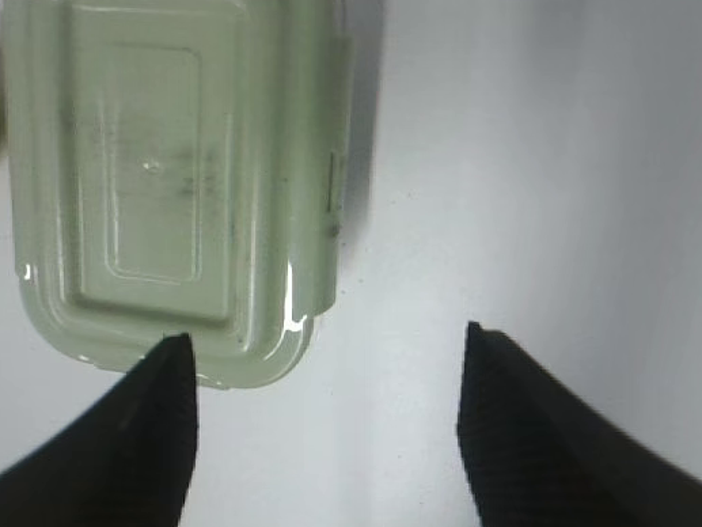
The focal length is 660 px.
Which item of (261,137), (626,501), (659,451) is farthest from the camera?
(659,451)

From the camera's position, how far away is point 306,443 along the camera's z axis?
0.29 m

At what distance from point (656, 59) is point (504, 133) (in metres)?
0.05

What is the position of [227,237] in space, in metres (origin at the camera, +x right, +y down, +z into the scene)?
(-0.037, -0.008, 0.199)

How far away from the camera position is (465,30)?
0.23 meters

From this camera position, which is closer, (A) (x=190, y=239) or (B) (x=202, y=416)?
(A) (x=190, y=239)

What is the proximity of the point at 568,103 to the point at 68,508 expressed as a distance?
0.20 m

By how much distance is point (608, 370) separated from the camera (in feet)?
0.81

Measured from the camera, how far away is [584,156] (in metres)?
0.23

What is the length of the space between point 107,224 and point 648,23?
0.18 metres

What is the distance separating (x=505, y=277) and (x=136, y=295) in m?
0.13

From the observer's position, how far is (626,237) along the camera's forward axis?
0.765 feet

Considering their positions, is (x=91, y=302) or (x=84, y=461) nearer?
(x=84, y=461)

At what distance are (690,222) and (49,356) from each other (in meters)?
0.27

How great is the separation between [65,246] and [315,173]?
0.08m

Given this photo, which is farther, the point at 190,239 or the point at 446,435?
the point at 446,435

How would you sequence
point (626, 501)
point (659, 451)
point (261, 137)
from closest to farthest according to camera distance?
point (626, 501)
point (261, 137)
point (659, 451)

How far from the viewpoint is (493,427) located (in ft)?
0.34

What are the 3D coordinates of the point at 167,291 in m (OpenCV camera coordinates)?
(-0.058, 0.009, 0.209)

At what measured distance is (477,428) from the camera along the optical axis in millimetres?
112

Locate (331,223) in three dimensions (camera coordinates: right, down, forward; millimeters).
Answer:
(-6, -12, 203)

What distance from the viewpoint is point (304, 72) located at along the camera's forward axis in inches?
7.26

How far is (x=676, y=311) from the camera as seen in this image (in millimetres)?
237
